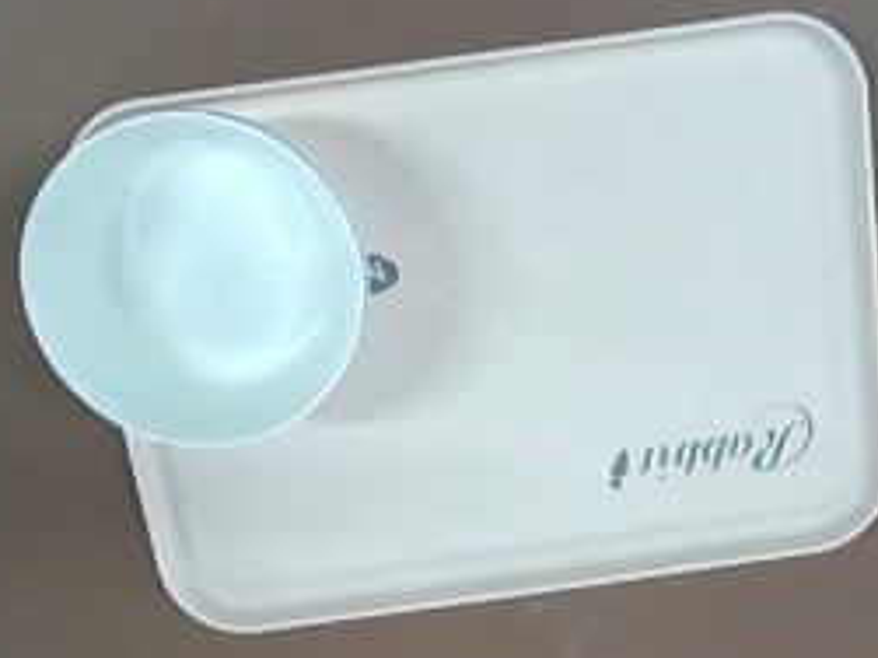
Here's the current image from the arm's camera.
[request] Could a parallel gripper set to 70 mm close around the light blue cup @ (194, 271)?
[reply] No
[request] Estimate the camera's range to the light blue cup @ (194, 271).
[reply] 513 mm
